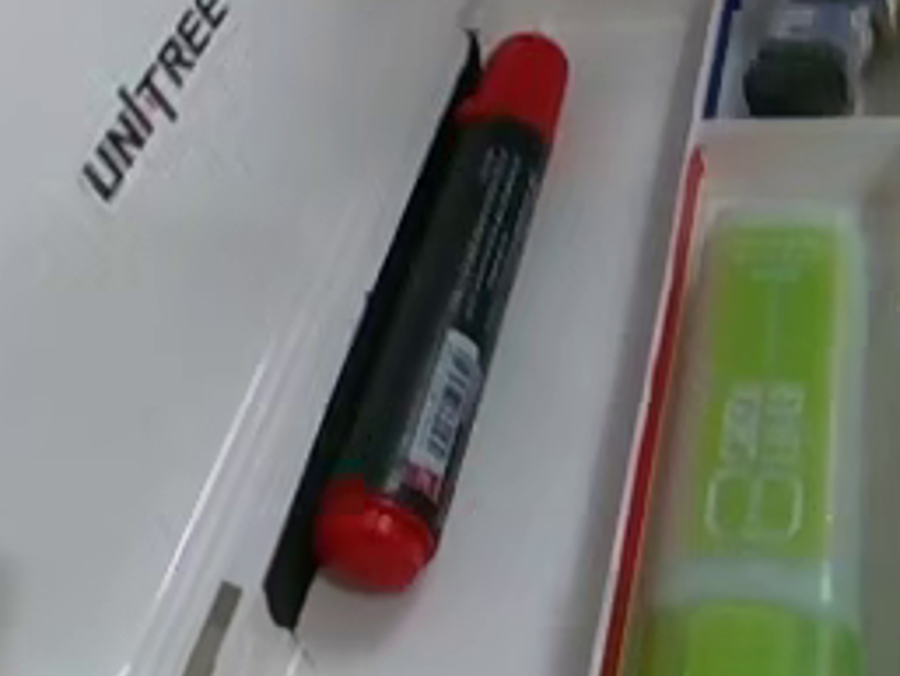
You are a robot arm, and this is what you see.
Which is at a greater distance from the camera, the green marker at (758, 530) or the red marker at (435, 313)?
red marker
